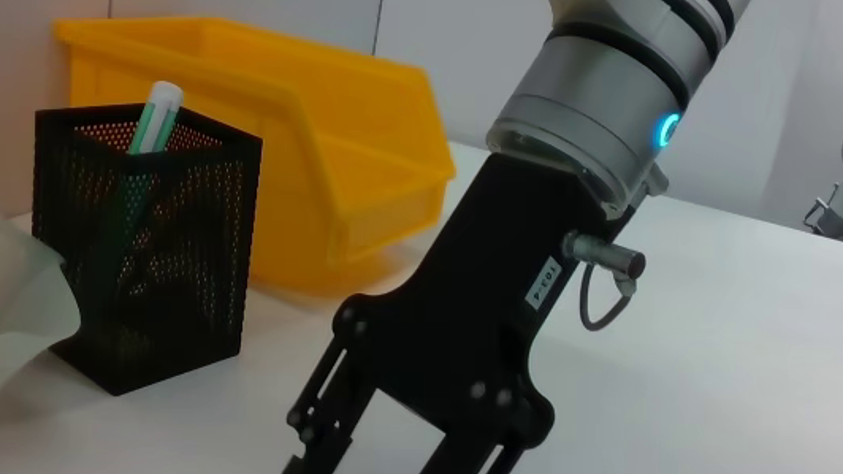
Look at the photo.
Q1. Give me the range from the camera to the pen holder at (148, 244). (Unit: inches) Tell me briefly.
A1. 16.0 inches.

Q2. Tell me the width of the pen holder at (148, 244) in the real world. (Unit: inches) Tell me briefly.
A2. Looks like 3.4 inches.

